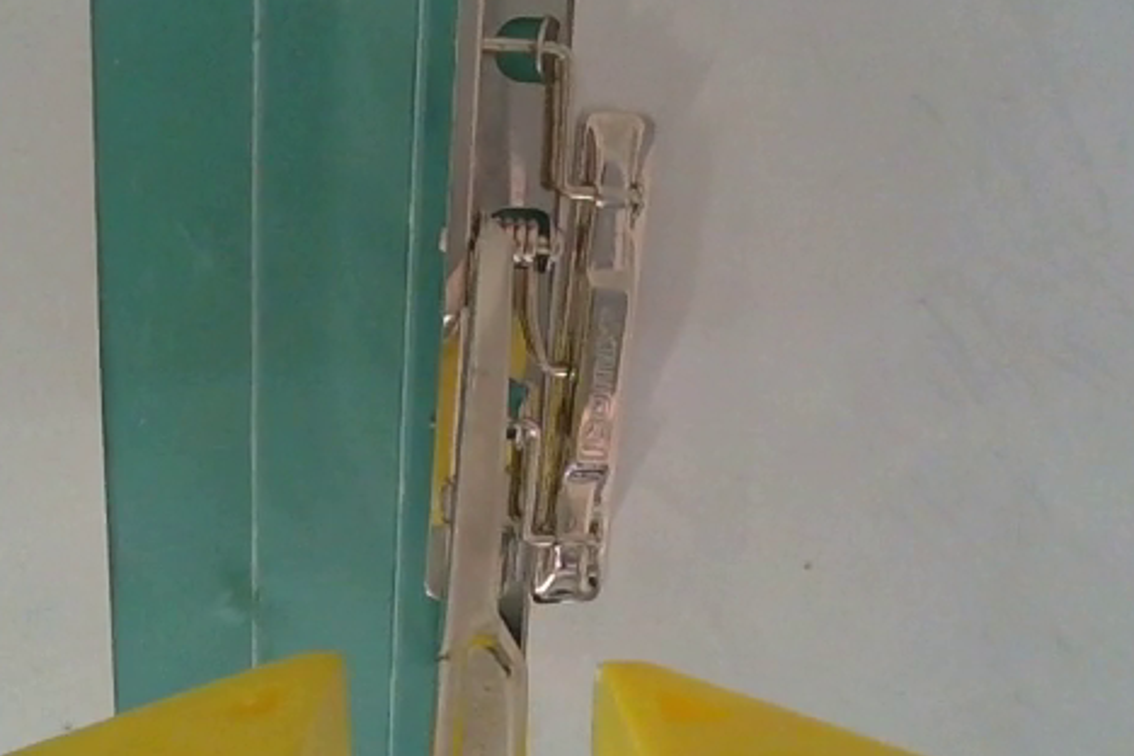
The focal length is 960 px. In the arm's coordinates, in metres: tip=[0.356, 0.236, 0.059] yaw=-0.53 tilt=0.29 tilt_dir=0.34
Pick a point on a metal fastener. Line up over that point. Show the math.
Metal fastener: at (529, 403)
Spot straight below the gripper: (421, 543)
Error right in the image ≈ 0.015 m
Error up in the image ≈ 0.019 m
Image right, in the arm's axes = (cos(yaw), sin(yaw)) = (cos(-0.53), sin(-0.53)) = (0.863, -0.506)
Image up, in the arm's axes = (-sin(yaw), cos(yaw)) = (0.506, 0.863)
Move = error right × image right + error up × image up = 0.015 × (0.863, -0.506) + 0.019 × (0.506, 0.863) = (0.023, 0.009) m
Goal = tip + move = (0.356, 0.236) + (0.023, 0.009) = (0.379, 0.245) m
Distance to move = √(0.023² + 0.009²) = 0.025 m
Lined up to begin with (within 0.02 m)? 0.025 ≥ 0.02, so no
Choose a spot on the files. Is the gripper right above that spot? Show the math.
Files: at (905, 233)
Spot straight below the gripper: (421, 543)
Error right in the image ≈ 0.073 m
Error up in the image ≈ 0.041 m
Image right, in the arm's axes = (cos(yaw), sin(yaw)) = (cos(-0.53), sin(-0.53)) = (0.863, -0.506)
Image up, in the arm's axes = (-sin(yaw), cos(yaw)) = (0.506, 0.863)
Move = error right × image right + error up × image up = 0.073 × (0.863, -0.506) + 0.041 × (0.506, 0.863) = (0.084, -0.002) m
Goal = tip + move = (0.356, 0.236) + (0.084, -0.002) = (0.440, 0.234) m
Distance to move = √(0.084² + (-0.002)²) = 0.084 m
Lined up (within 0.02 m)? 0.084 ≥ 0.02, so no
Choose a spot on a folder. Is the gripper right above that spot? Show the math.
Folder: at (250, 233)
Spot straight below the gripper: (421, 543)
Error right in the image ≈ -0.020 m
Error up in the image ≈ 0.043 m
Image right, in the arm's axes = (cos(yaw), sin(yaw)) = (cos(-0.53), sin(-0.53)) = (0.863, -0.506)
Image up, in the arm's axes = (-sin(yaw), cos(yaw)) = (0.506, 0.863)
Move = error right × image right + error up × image up = -0.020 × (0.863, -0.506) + 0.043 × (0.506, 0.863) = (0.004, 0.047) m
Goal = tip + move = (0.356, 0.236) + (0.004, 0.047) = (0.360, 0.283) m
Distance to move = √(0.004² + 0.047²) = 0.047 m
Lined up (within 0.02 m)? 0.047 ≥ 0.02, so no
